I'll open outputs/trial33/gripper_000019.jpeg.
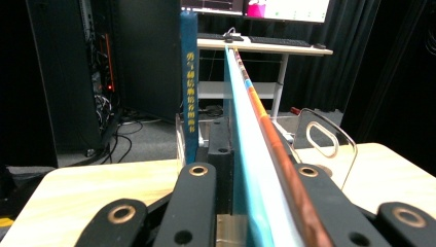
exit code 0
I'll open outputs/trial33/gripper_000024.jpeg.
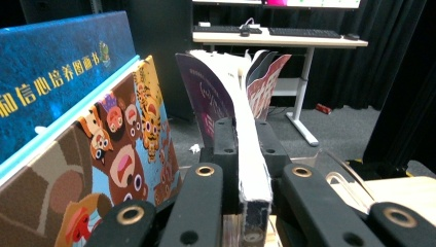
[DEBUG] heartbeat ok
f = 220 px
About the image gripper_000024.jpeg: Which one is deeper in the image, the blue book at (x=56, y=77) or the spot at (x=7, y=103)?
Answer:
blue book at (x=56, y=77)
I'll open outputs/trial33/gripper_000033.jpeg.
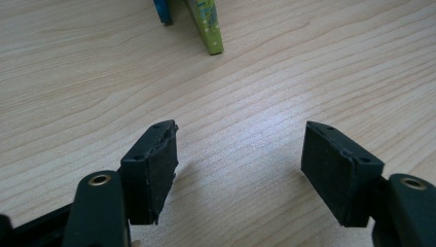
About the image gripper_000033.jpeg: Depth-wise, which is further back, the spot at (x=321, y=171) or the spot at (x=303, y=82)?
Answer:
spot at (x=303, y=82)
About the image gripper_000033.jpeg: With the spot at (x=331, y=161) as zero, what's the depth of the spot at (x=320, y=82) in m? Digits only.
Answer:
0.07
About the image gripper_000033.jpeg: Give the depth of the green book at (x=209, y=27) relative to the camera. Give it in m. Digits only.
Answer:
0.14
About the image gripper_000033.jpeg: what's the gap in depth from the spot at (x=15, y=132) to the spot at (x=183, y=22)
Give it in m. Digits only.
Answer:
0.05
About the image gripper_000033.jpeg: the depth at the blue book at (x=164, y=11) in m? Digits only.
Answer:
0.17
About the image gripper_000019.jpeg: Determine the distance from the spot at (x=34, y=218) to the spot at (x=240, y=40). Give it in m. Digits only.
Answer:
1.43
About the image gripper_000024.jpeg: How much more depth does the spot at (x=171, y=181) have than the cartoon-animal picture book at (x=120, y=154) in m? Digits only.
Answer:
0.10
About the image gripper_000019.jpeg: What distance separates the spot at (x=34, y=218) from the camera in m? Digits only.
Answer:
0.33
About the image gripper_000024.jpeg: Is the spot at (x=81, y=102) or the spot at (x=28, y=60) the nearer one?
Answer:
spot at (x=28, y=60)
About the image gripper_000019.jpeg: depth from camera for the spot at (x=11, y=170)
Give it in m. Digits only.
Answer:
1.23
